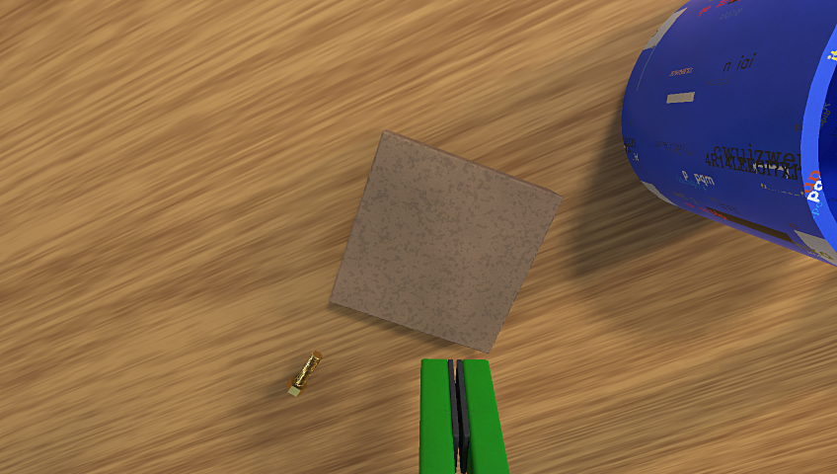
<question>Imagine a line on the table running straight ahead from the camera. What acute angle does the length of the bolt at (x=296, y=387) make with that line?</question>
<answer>30 deg</answer>
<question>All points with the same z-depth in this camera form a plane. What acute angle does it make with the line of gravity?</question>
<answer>73 deg</answer>
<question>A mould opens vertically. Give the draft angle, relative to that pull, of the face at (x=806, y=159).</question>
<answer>90 deg</answer>
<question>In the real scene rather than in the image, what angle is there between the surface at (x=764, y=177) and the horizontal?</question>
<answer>90 deg</answer>
